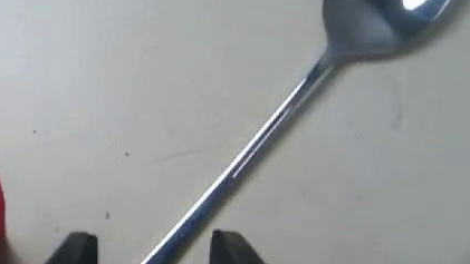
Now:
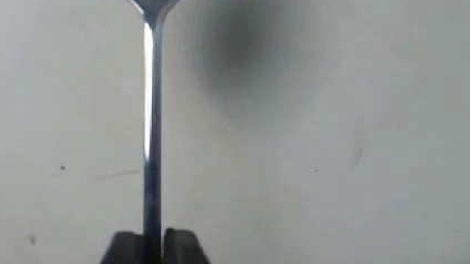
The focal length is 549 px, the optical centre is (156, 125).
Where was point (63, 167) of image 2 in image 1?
[127, 154]
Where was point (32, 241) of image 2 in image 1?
[107, 216]
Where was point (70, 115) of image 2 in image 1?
[130, 106]
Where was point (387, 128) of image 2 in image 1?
[428, 89]
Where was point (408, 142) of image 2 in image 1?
[450, 100]
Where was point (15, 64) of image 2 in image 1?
[82, 69]
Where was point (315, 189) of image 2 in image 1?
[359, 153]
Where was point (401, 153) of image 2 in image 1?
[444, 111]
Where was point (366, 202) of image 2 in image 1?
[412, 161]
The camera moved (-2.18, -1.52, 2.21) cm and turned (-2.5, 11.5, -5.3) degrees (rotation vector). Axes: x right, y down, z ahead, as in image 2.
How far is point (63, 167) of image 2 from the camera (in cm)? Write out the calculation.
Same point in image 1: (127, 154)
Lens distortion: small
Without the rotation = (127, 154) rotated by (2.5, -11.5, 5.3) degrees = (12, 122)
Parallax in x = 12 − 63 = -51 px
Pixels from centre = 12 − 156 = -144 px
Depth = (focal length × move right − pixels from centre × move ahead) ÷ parallax = (549 × (-2.18) − (-144) × 2.21) ÷ (-51) = (-1196.82 − (-318.24)) ÷ (-51) = -878.58 ÷ (-51) = 17.2 cm
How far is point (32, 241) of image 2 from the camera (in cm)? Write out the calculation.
Same point in image 1: (107, 216)
Lens distortion: small
Without the rotation = (107, 216) rotated by (2.5, -11.5, 5.3) degrees = (-14, 184)
Parallax in y = 184 − 241 = -57 px
Pixels from centre = 184 − 125 = 59 px
Depth = (focal length × move down − pixels from centre × move ahead) ÷ parallax = (549 × (-1.52) − 59 × 2.21) ÷ (-57) = (-834.48 − 130.39) ÷ (-57) = -964.87 ÷ (-57) = 16.9 cm
